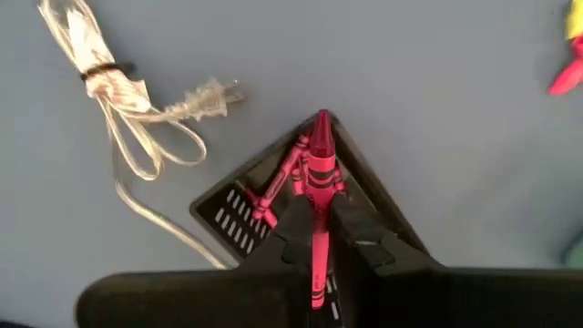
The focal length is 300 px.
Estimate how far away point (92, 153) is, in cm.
23.8
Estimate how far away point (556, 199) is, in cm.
24.6
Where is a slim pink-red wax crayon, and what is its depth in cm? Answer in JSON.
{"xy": [301, 146], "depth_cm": 22.1}
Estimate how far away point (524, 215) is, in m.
0.252
